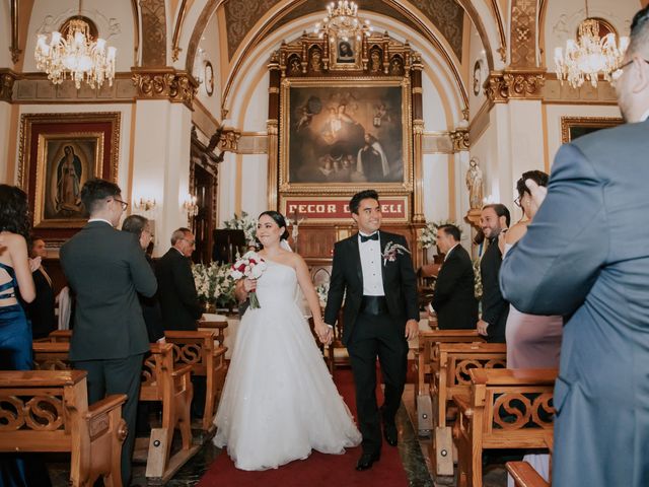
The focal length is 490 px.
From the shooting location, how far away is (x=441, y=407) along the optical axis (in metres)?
3.67

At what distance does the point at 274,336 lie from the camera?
396cm

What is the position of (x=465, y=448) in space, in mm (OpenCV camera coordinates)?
(737, 1069, 2574)

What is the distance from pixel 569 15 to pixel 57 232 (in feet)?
38.2

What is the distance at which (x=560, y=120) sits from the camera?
1023 centimetres

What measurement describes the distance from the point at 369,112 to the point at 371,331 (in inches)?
487

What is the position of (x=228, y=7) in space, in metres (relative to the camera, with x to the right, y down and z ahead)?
(-2.72, -6.69, 14.02)

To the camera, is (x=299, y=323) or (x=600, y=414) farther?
(x=299, y=323)

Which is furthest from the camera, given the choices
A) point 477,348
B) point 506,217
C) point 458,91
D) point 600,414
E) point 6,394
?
point 458,91

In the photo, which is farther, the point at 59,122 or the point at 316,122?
the point at 316,122

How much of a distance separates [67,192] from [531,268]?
11.0 meters

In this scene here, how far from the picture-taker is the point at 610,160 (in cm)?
115

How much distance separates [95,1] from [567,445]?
12304 mm

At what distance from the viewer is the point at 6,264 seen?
2861mm

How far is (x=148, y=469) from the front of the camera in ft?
11.7

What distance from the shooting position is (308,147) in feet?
49.9

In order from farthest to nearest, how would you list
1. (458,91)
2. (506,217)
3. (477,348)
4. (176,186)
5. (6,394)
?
(458,91) → (176,186) → (506,217) → (477,348) → (6,394)

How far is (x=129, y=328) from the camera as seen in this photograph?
315 cm

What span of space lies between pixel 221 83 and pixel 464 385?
42.3ft

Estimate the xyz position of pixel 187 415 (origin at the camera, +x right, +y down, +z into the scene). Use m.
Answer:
(-1.14, 1.43, 4.11)

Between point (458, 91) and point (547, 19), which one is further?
point (458, 91)

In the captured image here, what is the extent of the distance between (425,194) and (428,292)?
374cm

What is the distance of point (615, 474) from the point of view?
1.19 metres
